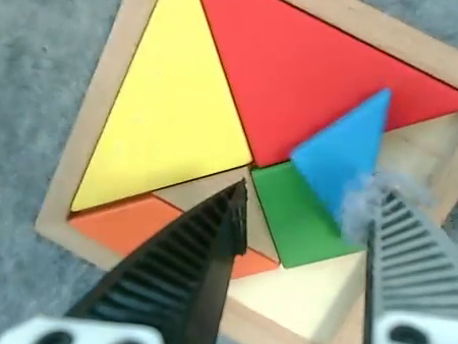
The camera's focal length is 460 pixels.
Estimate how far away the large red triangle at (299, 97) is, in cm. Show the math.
True size ≈ 4.8 cm
Edges: (265, 165), (335, 28)
Apparent size = √((335 − 265)² + (165 − 28)²) = 154 px
Distance = focal length × true size / apparent size = 460 × 4.8 / 154 = 14.3 cm
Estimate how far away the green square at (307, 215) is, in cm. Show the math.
True size ≈ 3.5 cm
Edges: (289, 162), (323, 259)
Apparent size = √((323 − 289)² + (259 − 162)²) = 103 px
Distance = focal length × true size / apparent size = 460 × 3.5 / 103 = 15.6 cm
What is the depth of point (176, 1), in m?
0.143
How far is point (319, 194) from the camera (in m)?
0.138
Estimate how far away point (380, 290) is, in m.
0.085
